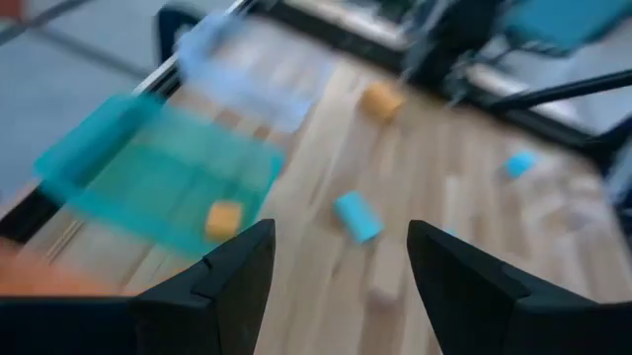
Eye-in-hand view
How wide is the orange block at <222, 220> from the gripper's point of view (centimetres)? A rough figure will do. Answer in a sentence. The true width of the orange block at <222, 220> is 3 cm.
